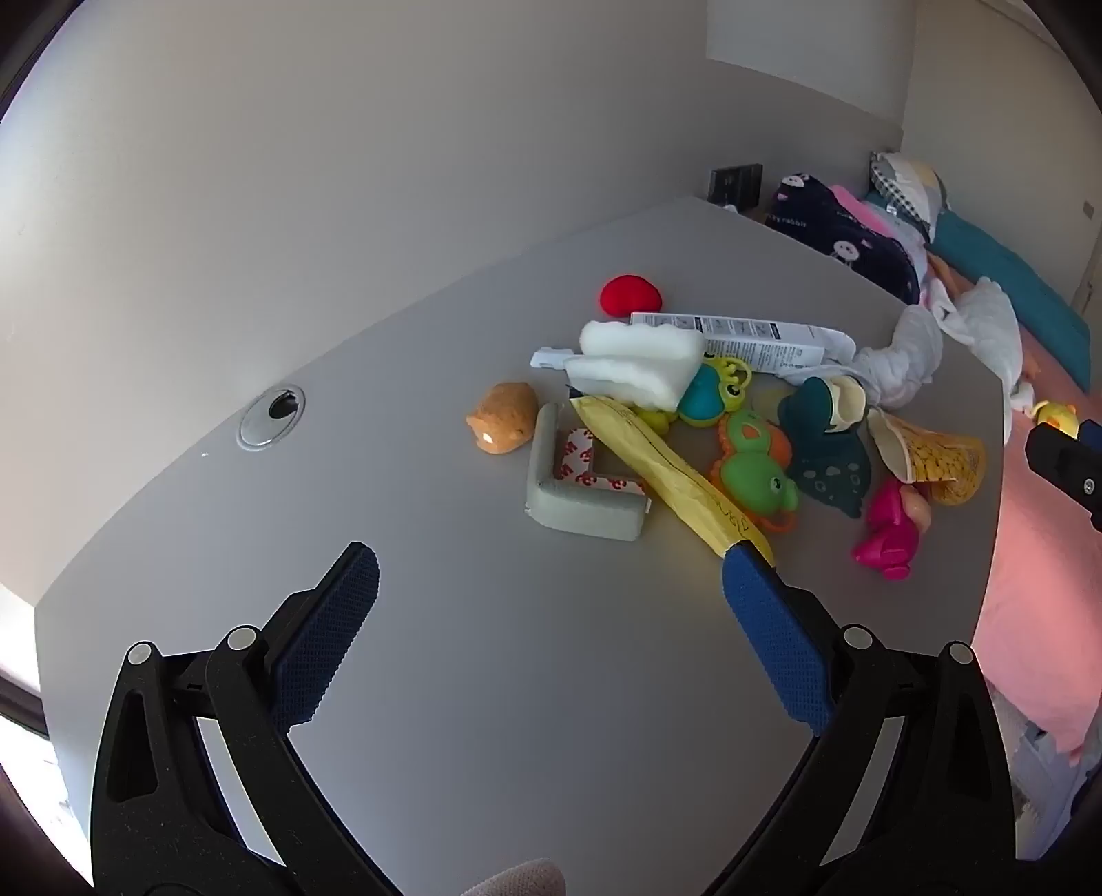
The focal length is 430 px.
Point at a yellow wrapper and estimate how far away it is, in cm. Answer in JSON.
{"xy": [690, 495], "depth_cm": 18.3}
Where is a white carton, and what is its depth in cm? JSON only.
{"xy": [775, 347], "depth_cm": 25.6}
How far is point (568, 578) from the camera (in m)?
0.198
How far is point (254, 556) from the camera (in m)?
0.203
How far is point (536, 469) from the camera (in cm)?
19.9
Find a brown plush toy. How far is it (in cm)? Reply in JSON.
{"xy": [503, 421], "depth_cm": 22.8}
